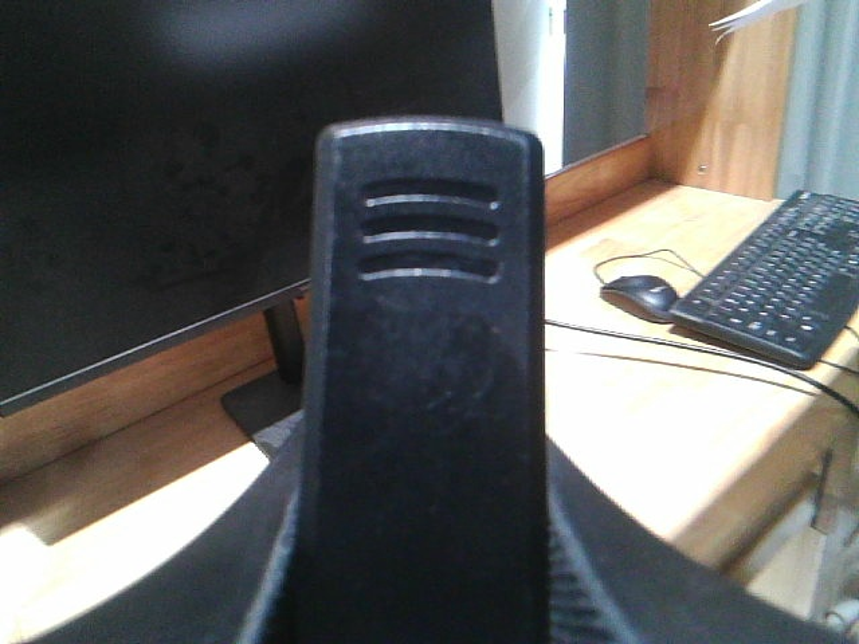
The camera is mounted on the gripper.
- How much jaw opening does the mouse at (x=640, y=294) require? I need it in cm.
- It's about 5.2 cm across.
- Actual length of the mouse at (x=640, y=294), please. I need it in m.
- Best guess, 0.084 m.
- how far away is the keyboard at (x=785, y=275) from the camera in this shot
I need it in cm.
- 78.8 cm.
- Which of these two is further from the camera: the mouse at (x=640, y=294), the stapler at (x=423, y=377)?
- Looks like the mouse.
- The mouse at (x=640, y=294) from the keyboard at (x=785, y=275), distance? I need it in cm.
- Roughly 16.7 cm.
